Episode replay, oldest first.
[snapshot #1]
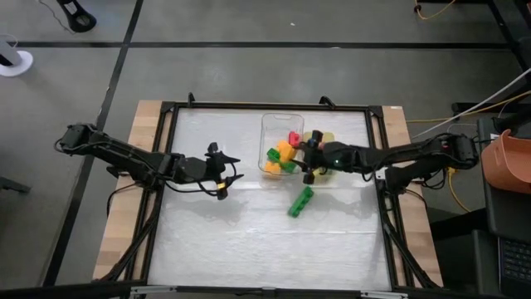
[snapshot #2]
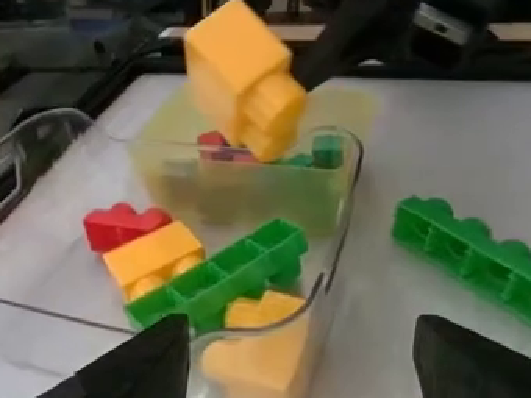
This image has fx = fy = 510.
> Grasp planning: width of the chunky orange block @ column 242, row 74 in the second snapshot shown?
7.4 cm
